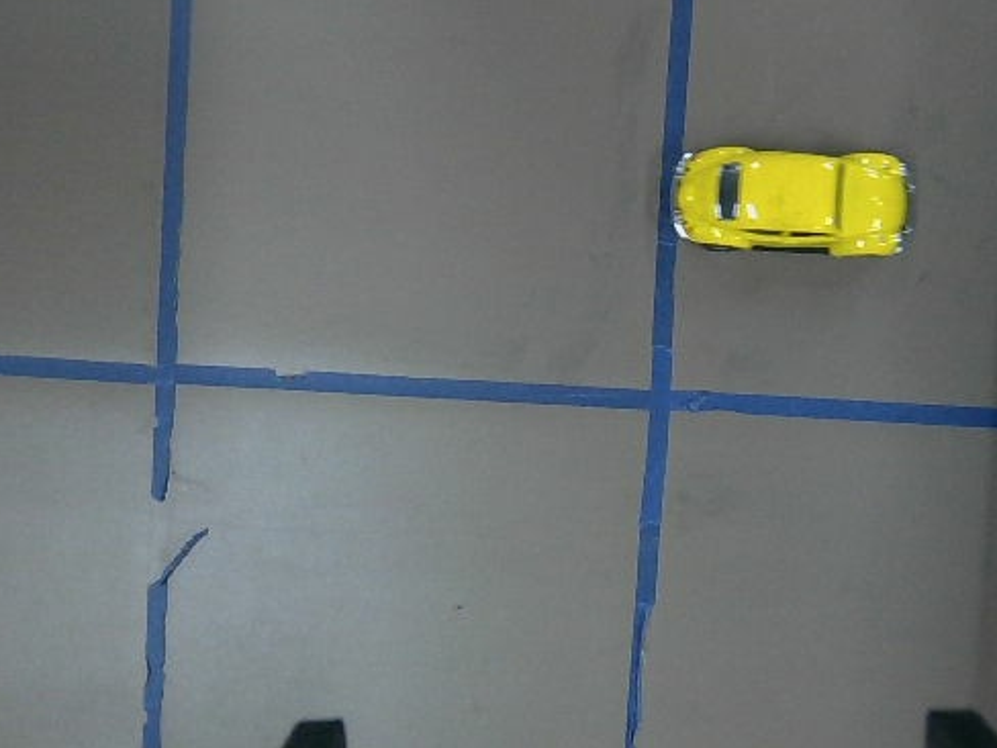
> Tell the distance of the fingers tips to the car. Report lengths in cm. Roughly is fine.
33 cm.
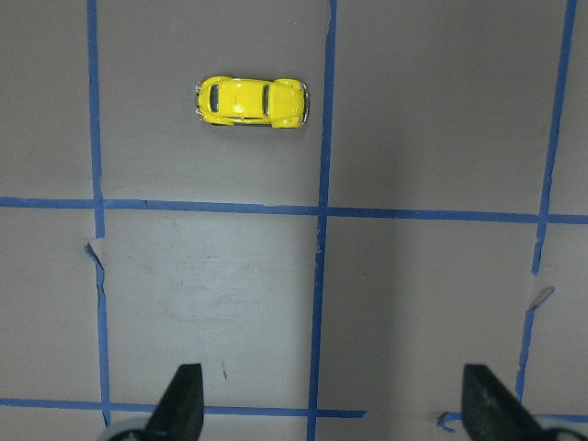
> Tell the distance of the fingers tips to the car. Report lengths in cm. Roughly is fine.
32 cm.
